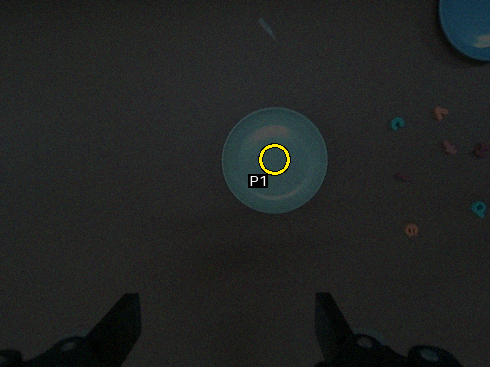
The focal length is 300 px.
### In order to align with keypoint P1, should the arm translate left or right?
Right.

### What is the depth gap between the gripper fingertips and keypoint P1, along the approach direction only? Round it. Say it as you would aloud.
Forty-two centimetres.

